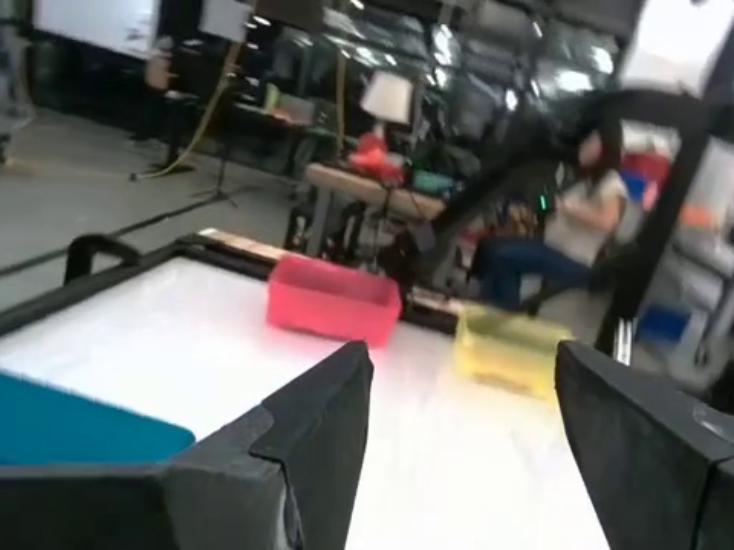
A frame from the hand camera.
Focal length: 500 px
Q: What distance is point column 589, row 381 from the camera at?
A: 8.4 cm
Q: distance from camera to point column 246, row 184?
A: 401.8 cm
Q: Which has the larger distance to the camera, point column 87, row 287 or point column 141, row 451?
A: point column 87, row 287
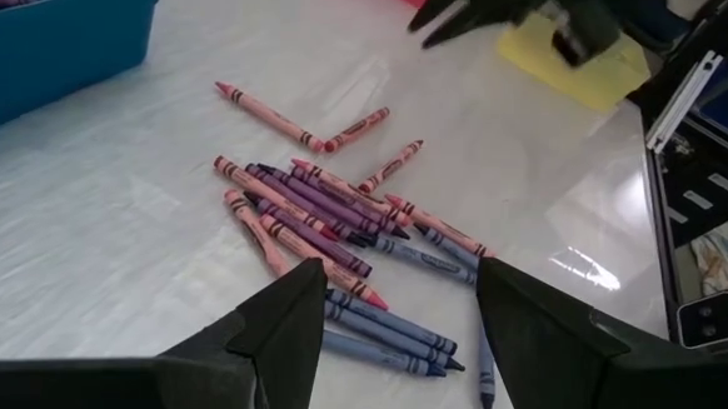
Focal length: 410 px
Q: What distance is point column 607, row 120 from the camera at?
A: 55.5 cm
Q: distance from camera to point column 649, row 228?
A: 41.8 cm
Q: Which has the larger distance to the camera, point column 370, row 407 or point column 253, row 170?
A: point column 253, row 170
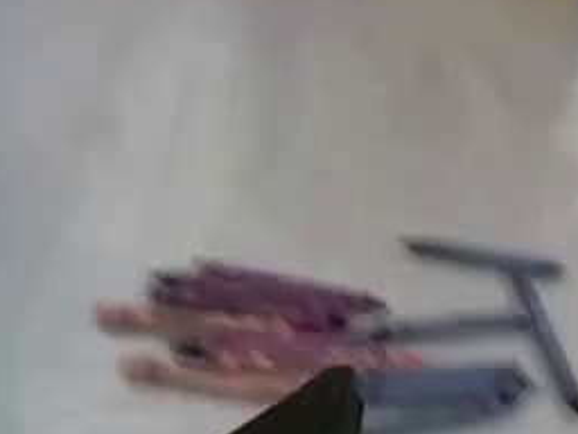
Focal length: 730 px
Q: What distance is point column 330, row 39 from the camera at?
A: 51.9 cm
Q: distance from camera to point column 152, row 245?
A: 36.3 cm
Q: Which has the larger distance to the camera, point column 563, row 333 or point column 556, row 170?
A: point column 556, row 170
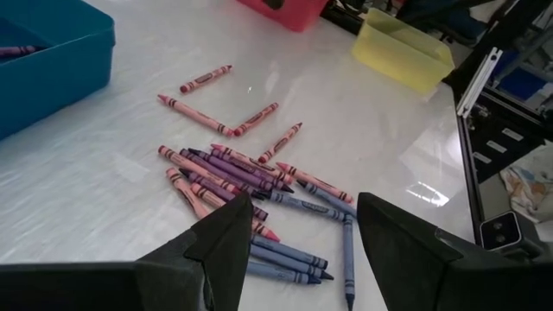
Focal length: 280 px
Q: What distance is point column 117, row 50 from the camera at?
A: 34.1 cm
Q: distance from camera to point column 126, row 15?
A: 39.1 cm
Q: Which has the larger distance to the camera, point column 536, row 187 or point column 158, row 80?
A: point column 536, row 187
